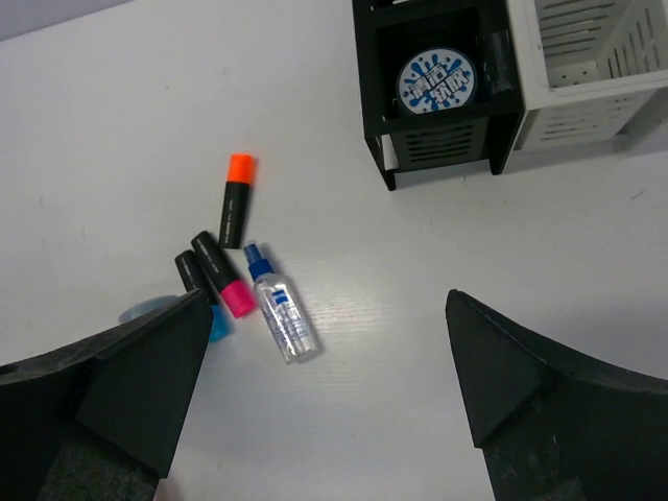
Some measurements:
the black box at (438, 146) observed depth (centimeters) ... 33.7
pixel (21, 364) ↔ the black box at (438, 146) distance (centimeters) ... 31.2
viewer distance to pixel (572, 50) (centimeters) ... 34.6
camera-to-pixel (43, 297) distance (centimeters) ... 50.3
